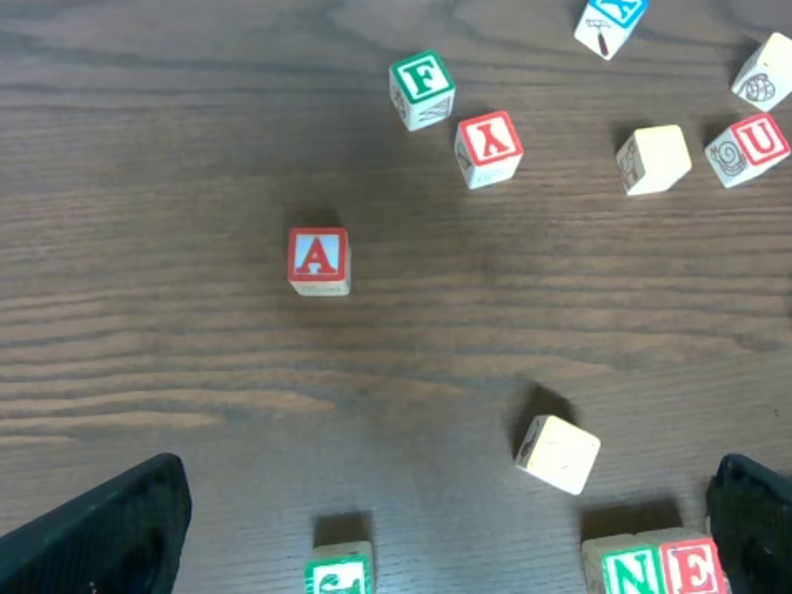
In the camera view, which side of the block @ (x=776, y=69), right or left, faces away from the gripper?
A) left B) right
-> B)
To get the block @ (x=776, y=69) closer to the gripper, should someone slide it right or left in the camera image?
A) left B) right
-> A)
